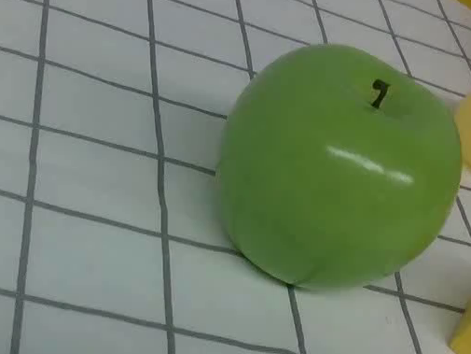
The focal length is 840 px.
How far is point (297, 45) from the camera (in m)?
0.408
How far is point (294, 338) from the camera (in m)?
0.276
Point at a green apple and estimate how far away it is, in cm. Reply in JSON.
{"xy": [340, 164], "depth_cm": 24.8}
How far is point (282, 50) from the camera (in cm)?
40.0
